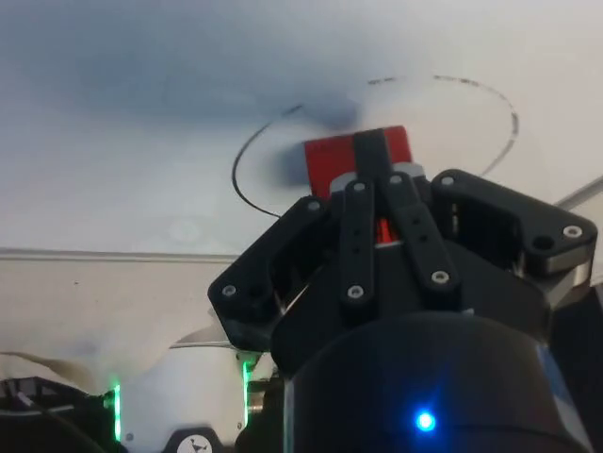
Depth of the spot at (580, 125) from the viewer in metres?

0.304

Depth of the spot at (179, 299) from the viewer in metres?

0.511

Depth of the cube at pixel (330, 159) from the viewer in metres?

0.273

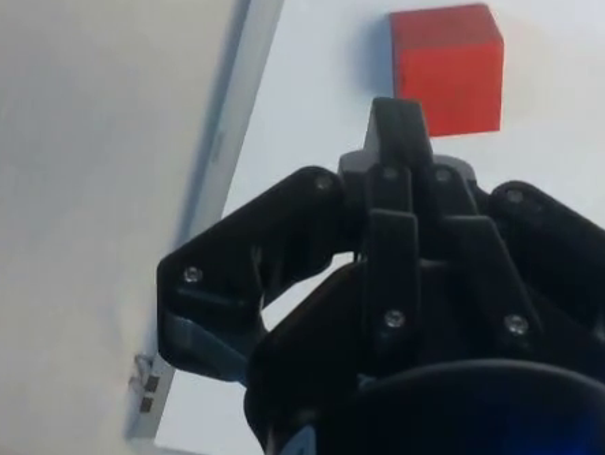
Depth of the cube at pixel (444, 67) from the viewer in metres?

0.401

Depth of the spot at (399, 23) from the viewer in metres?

0.430

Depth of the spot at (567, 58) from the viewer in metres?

0.459

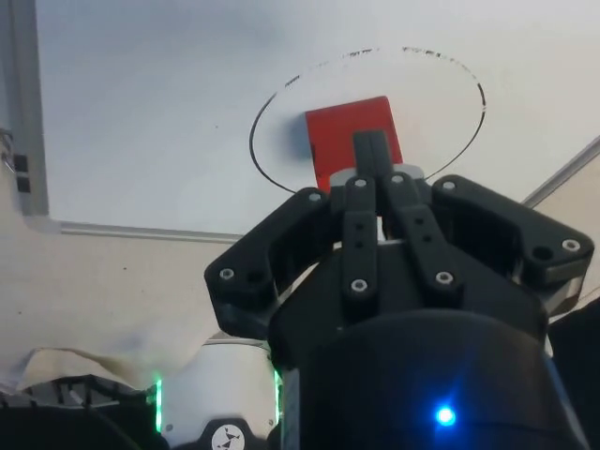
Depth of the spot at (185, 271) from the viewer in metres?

0.533

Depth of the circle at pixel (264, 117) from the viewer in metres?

0.345

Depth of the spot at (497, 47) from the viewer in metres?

0.316

